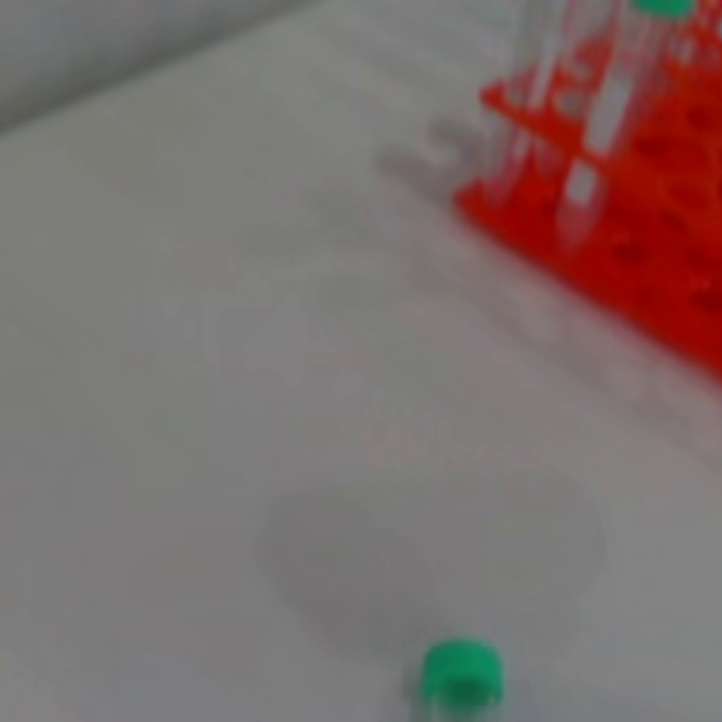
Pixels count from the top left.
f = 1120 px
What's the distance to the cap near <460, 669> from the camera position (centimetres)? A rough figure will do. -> ~30 centimetres
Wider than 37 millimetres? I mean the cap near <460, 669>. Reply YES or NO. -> NO
